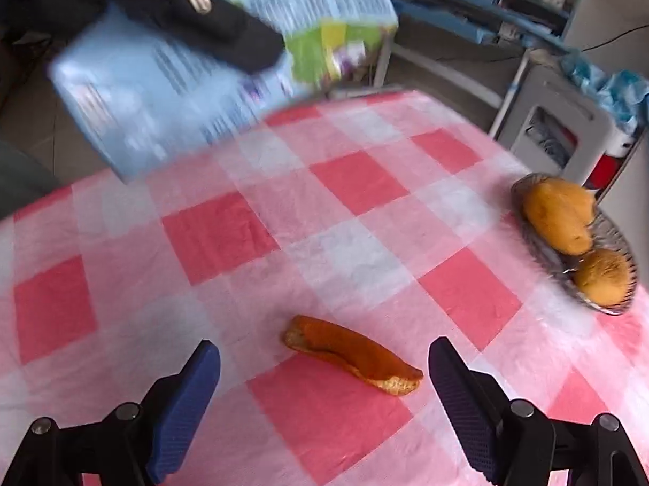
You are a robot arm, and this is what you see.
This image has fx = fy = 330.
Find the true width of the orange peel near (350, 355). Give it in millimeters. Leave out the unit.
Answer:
17
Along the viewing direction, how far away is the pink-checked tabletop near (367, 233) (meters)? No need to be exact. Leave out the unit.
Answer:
0.19
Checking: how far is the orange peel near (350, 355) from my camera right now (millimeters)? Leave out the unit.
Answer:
135
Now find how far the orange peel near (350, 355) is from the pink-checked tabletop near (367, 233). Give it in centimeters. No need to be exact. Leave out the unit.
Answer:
8
